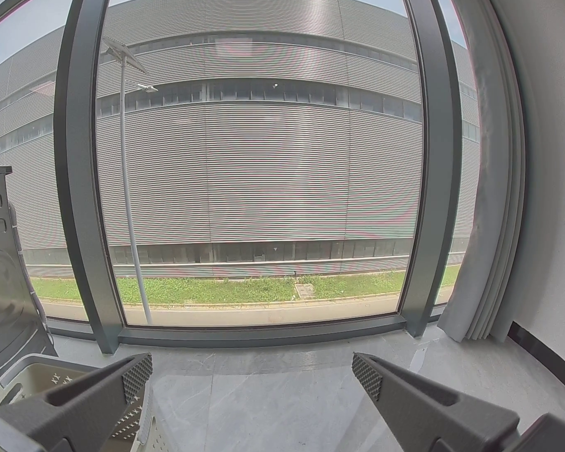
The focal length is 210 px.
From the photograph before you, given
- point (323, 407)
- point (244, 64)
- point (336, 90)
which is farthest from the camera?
point (336, 90)

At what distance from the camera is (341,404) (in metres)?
0.58

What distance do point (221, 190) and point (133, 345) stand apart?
31.66 inches

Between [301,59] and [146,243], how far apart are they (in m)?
0.94

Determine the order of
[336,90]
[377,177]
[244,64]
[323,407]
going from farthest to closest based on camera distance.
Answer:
[377,177]
[336,90]
[244,64]
[323,407]

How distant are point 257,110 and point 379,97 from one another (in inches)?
20.42

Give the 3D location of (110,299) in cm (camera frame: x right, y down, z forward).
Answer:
(-73.0, 30.7, 70.2)

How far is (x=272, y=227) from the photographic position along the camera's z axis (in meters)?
0.84

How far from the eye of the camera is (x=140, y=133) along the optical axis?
2.167 feet

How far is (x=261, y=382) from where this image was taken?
66.0 cm

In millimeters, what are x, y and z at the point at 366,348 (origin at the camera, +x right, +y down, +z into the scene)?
(396, 539, 863)

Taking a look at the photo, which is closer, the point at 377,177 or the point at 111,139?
the point at 111,139

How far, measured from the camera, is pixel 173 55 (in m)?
0.62

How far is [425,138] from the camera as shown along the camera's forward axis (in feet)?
2.91

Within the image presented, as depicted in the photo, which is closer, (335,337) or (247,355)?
(247,355)

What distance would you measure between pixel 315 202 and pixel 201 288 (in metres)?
0.59

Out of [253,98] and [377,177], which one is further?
[377,177]

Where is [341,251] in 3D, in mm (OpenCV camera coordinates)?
(255, 108, 926)

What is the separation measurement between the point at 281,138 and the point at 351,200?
0.37 meters

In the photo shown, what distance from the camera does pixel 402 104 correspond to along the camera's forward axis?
0.84m

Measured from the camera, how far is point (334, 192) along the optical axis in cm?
86.3

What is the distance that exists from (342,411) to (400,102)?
121.3 cm

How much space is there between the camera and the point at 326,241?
90.0cm
